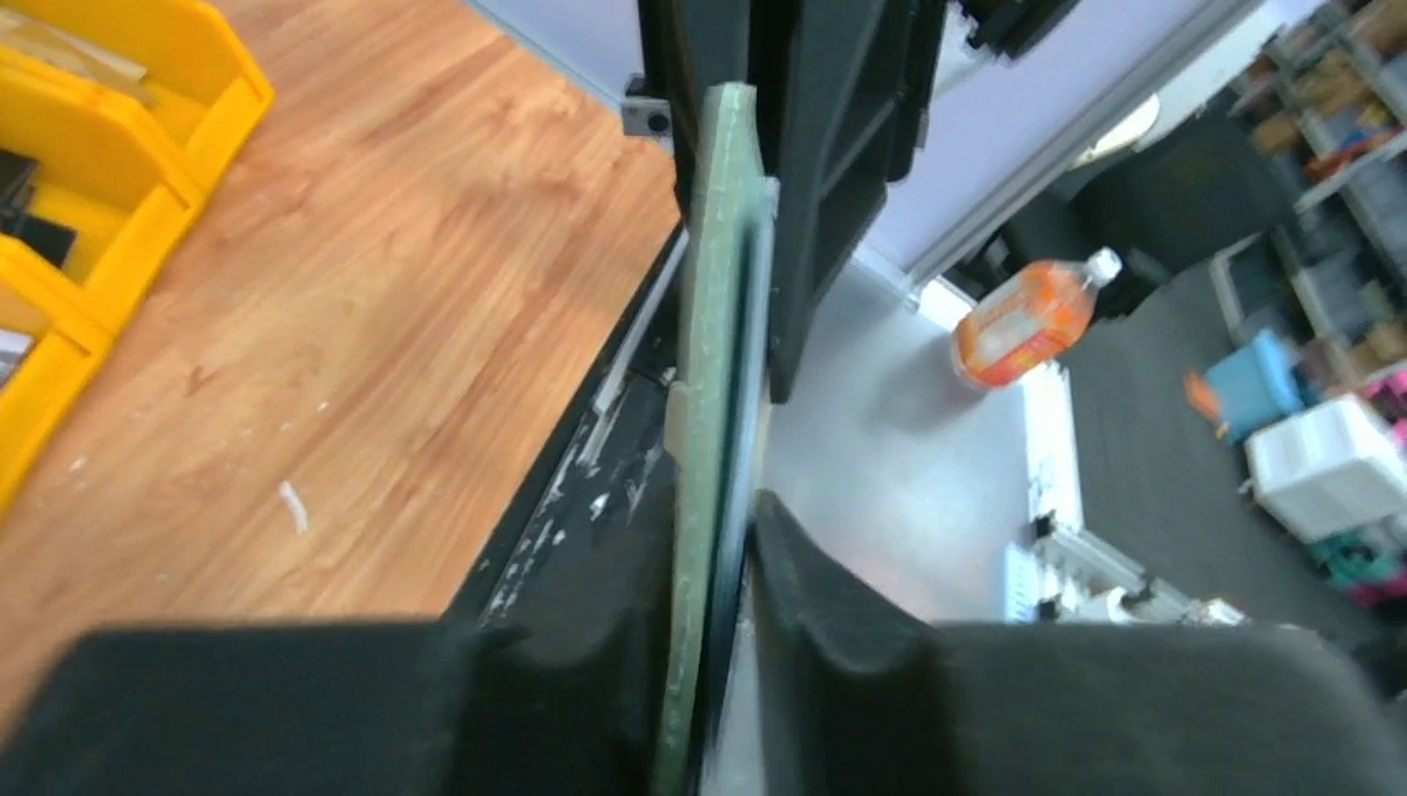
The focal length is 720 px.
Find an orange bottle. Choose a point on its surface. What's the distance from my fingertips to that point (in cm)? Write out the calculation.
Where the fingertips would meet: at (712, 494), depth ≈ 14.9 cm
Orange bottle: at (1027, 322), depth ≈ 80.9 cm
Forward = object depth - fingertip depth = 80.9 - 14.9 = 66.0 cm
Right of the fingertips ≈ 35.4 cm
Down from the fingertips ≈ -11.2 cm
Straight-line distance = sqrt(forward^2 + right^2 + down^2) = sqrt(66.0^2 + 35.4^2 + (-11.2)^2) = 75.7 cm
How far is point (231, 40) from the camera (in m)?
0.494
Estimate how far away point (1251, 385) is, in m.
3.354
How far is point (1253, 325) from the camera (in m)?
4.002
